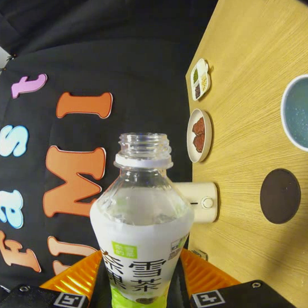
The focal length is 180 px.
200 mm: is the bottle seen at (141, 231) farther than that from the camera?
=> No.
For the point at (42, 70) and the point at (212, 195), which is farther from the camera?
=> point at (42, 70)
If I'm looking through this camera, how far away is the point at (240, 89) in mm?
=> 380
Camera distance of the point at (201, 151) in mm?
=> 591
Identify the one closer to the camera: the point at (266, 69) or the point at (67, 117).
=> point at (266, 69)
Tell me how far into the scene the point at (117, 216) sits, measured from the camera. [mm]
=> 82
